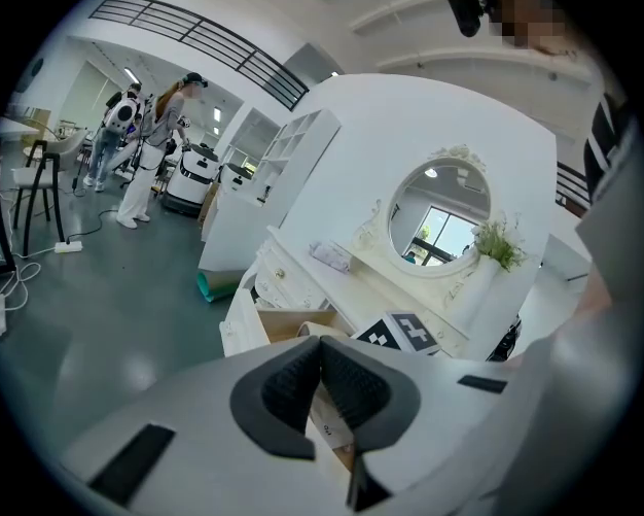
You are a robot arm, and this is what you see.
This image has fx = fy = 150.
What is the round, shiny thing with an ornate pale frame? A mirror
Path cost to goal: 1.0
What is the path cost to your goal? The path cost to my goal is 1.0.
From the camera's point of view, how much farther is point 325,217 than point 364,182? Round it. 17 centimetres
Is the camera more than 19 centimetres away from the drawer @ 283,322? Yes
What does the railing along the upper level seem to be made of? Black-painted metal
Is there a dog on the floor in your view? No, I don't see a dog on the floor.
